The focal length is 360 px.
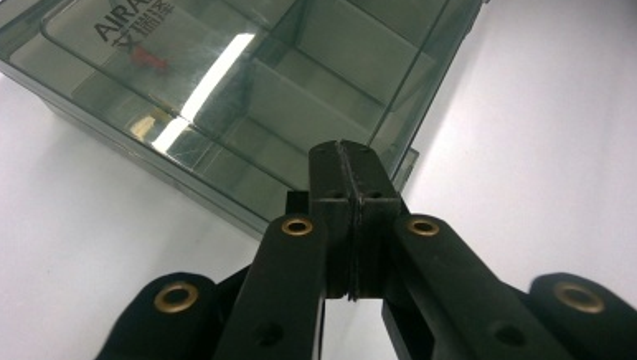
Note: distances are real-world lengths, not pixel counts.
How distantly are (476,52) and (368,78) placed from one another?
0.09 m

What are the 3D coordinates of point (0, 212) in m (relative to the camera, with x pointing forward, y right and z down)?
(0.130, -0.118, 0.012)

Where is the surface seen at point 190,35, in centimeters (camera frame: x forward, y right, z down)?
(13.1, -4.7, -5.3)

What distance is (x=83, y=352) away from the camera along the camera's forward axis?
0.405ft

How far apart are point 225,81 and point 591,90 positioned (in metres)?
0.25

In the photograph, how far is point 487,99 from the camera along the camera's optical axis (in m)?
0.21

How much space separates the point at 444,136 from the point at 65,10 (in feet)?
0.58

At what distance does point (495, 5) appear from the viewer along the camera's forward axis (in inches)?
9.75

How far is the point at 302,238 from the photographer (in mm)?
73

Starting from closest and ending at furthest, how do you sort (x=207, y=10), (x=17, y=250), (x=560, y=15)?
(x=17, y=250) → (x=207, y=10) → (x=560, y=15)

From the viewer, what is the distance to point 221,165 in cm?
15.7

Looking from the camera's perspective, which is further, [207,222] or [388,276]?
[207,222]

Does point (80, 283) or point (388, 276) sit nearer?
point (388, 276)

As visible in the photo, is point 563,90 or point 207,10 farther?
point 563,90

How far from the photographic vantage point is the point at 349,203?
8.3 cm

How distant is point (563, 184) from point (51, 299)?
25.7cm

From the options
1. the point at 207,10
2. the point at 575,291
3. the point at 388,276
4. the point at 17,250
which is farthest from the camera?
the point at 207,10

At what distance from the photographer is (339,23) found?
0.525 feet

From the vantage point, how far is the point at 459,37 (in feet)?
0.54

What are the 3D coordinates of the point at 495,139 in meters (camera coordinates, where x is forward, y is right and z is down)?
(0.207, 0.102, -0.023)

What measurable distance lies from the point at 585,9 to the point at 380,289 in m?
0.31

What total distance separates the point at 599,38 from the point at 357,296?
0.30m

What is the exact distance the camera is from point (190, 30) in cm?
13.1
